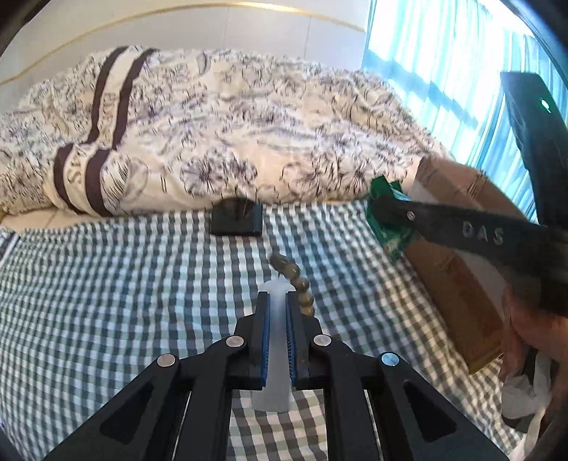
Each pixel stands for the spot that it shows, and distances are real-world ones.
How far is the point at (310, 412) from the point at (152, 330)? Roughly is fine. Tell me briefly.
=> About 7 inches apart.
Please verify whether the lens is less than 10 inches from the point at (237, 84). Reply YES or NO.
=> NO
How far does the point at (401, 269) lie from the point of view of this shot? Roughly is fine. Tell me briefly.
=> Depth: 12 inches.
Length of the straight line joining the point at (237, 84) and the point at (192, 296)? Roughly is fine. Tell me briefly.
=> Straight line: 21 inches.
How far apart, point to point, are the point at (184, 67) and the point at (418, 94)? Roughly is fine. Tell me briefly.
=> Looks like 59 inches.
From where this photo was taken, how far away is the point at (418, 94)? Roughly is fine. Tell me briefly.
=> I'd say 45 inches.
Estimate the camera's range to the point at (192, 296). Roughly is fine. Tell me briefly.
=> Roughly 9 inches.
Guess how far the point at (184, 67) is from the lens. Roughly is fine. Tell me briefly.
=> Roughly 18 inches.
